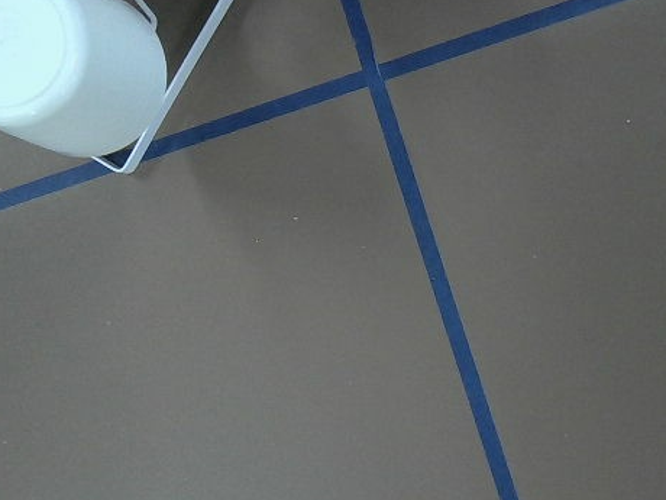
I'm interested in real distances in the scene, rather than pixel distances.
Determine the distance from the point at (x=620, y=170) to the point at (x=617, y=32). 3 inches.
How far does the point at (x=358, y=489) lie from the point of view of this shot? 15 inches.
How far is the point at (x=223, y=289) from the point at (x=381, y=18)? 7 inches.
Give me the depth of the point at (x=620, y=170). 15 inches.
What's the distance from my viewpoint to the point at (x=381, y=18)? 15 inches.
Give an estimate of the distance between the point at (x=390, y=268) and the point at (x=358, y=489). 5 inches.
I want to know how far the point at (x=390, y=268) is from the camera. 15 inches.
